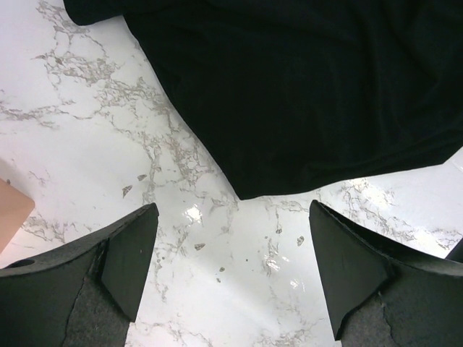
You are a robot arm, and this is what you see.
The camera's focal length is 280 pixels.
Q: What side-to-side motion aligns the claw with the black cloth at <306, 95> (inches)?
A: Best guess: 2.8 in right.
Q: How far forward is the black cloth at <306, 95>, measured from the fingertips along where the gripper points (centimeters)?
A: Something like 15.4 cm.
